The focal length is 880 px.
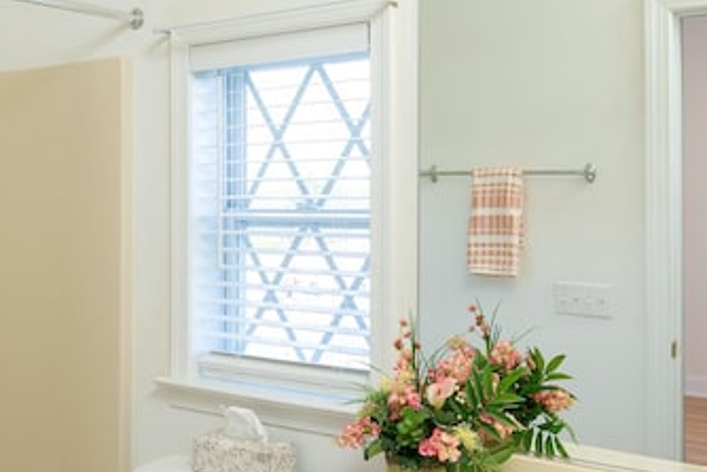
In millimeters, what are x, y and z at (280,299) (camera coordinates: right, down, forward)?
(-197, 168, 2339)

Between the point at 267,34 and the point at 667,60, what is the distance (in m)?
0.96

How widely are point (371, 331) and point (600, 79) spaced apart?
768 mm

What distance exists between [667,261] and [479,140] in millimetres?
460

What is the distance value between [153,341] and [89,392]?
29 cm

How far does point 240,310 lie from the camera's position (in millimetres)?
2420

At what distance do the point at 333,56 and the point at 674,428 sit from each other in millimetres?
1124

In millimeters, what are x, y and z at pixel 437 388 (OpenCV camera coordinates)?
(162, 301, 1776)

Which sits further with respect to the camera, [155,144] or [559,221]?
[155,144]

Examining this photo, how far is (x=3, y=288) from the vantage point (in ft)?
9.39

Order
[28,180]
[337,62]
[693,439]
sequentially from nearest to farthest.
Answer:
[693,439] → [337,62] → [28,180]

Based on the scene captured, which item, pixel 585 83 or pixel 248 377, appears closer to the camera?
pixel 585 83

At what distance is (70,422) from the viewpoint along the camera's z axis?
268cm

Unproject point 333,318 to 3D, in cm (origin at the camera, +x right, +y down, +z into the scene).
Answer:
(-5, 21, 224)

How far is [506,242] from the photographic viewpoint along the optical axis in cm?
195

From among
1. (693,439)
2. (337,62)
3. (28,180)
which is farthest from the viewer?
(28,180)

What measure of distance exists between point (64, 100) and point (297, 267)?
3.24ft

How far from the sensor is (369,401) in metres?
1.86

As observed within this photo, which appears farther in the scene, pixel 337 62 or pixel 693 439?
pixel 337 62

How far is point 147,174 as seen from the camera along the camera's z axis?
8.27ft

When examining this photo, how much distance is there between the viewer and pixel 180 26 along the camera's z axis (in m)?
2.39

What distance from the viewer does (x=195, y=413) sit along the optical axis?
2453mm

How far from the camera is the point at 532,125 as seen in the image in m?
1.93
